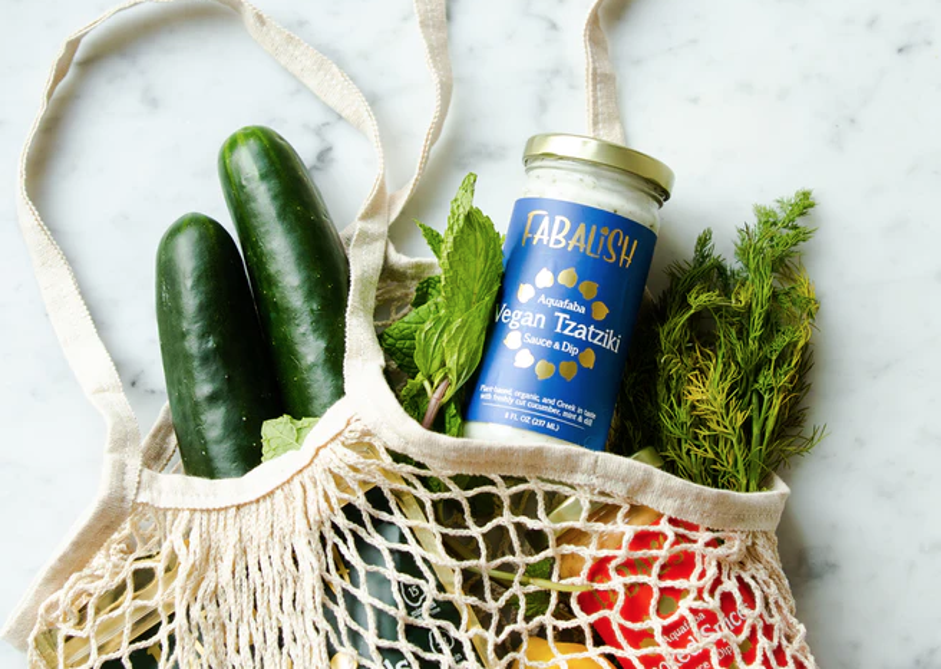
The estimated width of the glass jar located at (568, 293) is 5.5 centimeters.
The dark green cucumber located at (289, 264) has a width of 4.2 centimeters.
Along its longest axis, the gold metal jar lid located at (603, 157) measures 6.0 centimeters.
